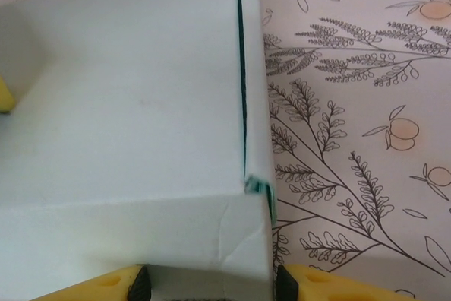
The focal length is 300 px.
What is the current distance between the fingertips and the box at pixel (x=129, y=158) (cm)? Leave out the unit.
4.6

